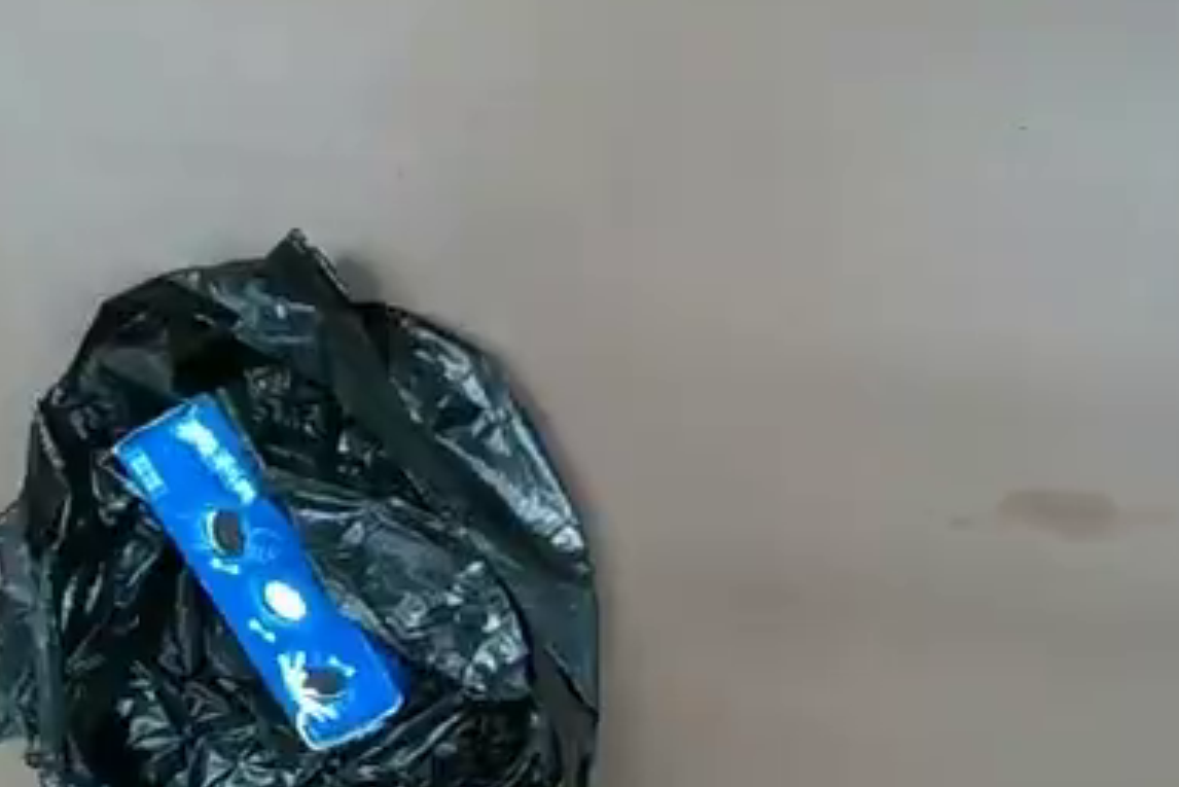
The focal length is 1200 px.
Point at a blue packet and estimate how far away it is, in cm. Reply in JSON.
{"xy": [195, 470], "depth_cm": 55.2}
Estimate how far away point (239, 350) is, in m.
0.533
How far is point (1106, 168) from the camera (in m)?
0.577
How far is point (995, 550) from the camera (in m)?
0.625
